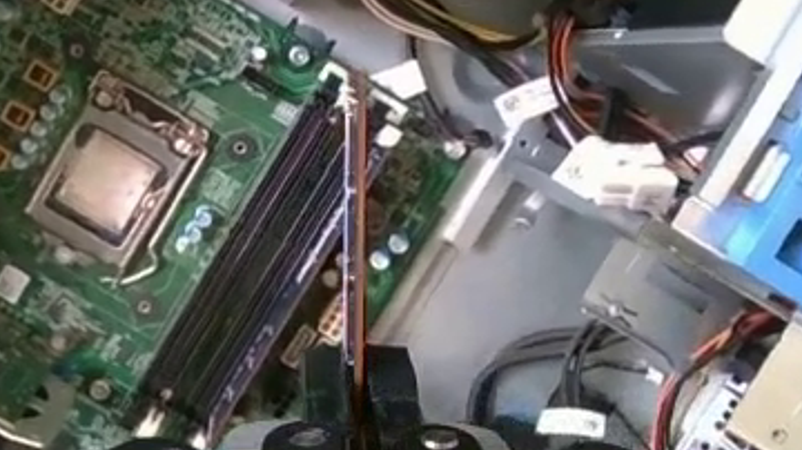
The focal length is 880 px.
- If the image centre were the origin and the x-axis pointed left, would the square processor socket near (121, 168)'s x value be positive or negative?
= positive
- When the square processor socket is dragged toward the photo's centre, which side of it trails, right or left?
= left
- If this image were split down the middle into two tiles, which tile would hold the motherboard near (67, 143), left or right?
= left
